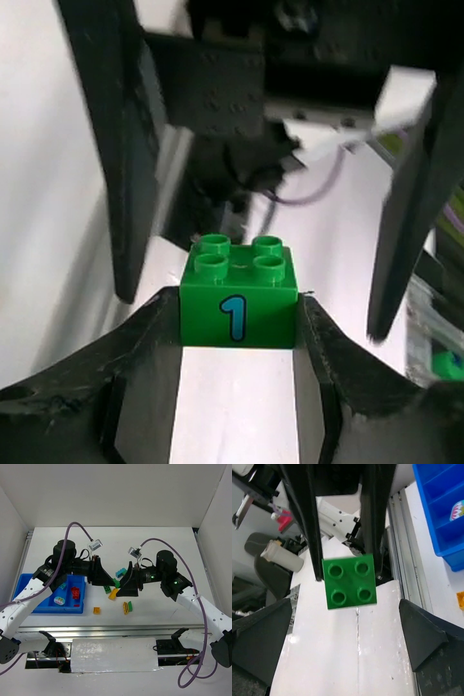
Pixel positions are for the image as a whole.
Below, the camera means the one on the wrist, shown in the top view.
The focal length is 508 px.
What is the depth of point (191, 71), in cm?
18.0
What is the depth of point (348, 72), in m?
0.190
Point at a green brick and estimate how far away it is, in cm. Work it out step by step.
Pixel: (236, 305)
Endpoints: (179, 290), (297, 293)
Apparent span = √((297 − 179)² + (293 − 290)²) = 118 px
Actual span ≈ 3.2 cm
Distance = focal length × actual span / apparent span = 508 × 3.2 / 118 = 13.8 cm
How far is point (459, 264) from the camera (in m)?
3.256
